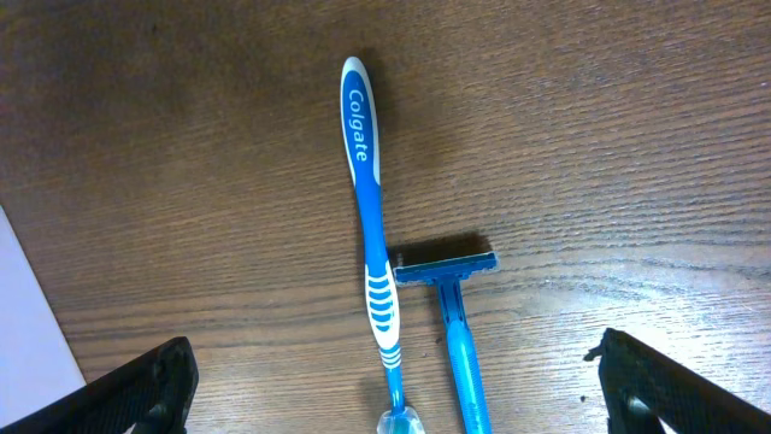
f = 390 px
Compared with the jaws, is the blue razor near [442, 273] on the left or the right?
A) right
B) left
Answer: A
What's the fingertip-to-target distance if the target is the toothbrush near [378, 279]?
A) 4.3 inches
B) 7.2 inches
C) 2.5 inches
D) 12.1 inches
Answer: C
